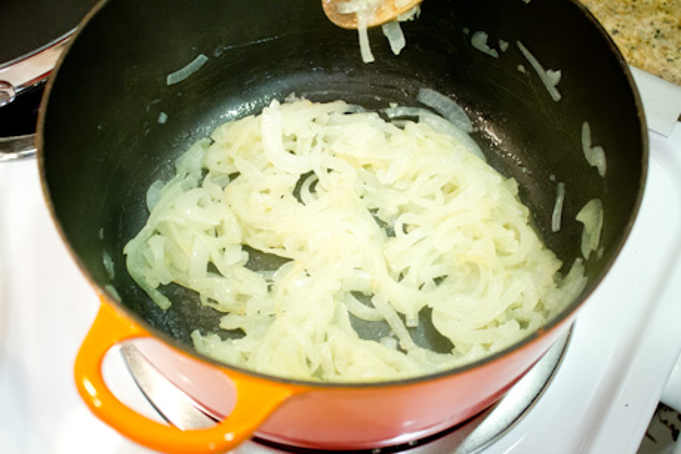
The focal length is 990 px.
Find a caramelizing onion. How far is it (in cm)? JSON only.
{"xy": [347, 247], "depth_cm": 41.8}
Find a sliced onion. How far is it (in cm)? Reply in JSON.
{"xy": [544, 74], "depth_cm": 43.4}
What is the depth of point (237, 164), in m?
0.448
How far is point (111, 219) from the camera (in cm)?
42.3
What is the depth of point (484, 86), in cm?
46.8
